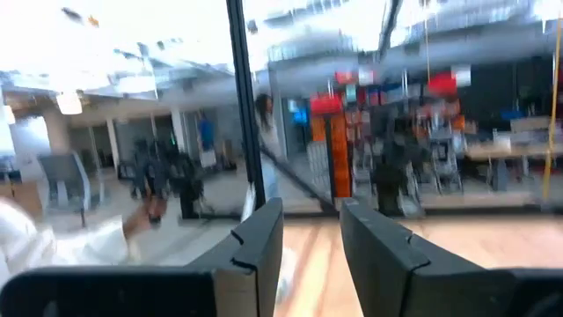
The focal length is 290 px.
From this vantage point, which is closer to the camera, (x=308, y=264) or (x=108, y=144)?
(x=308, y=264)

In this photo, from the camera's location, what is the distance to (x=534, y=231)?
1.967ft

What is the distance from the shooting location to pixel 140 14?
129.04 inches

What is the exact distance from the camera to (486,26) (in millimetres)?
3447

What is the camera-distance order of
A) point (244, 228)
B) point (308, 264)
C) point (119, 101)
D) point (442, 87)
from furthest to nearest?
point (119, 101), point (442, 87), point (308, 264), point (244, 228)

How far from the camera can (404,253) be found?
0.211ft

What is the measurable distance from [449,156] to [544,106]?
2282 millimetres

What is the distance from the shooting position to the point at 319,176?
311.5 cm

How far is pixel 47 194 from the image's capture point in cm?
311.1

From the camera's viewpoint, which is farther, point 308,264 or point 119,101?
point 119,101

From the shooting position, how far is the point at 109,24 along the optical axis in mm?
3299

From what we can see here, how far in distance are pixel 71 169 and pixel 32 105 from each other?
5.077ft

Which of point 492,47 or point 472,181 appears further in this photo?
point 492,47

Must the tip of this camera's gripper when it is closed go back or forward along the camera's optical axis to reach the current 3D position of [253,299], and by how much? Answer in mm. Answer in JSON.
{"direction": "back", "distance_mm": 53}

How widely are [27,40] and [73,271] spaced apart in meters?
4.392

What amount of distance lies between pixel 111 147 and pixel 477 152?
14.832ft

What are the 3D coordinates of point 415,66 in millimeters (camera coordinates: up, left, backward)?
(1226, -1726, -3710)

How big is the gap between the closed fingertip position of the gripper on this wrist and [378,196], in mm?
688

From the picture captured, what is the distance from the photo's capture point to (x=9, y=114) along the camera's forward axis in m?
3.678

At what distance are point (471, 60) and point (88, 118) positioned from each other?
526.6cm

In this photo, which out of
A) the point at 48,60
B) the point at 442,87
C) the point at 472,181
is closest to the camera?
the point at 442,87

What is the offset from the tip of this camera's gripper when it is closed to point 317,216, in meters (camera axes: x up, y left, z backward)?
(-0.141, -0.083, -0.698)

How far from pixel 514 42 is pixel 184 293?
4.628m

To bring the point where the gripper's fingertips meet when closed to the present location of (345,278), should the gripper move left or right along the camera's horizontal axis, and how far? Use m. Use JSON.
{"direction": "right", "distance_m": 0.098}

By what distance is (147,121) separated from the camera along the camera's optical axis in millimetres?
4196

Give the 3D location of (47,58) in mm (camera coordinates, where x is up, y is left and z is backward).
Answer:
(1227, 2864, -3406)

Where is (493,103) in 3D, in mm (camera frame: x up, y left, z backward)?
(710, -2640, -3542)
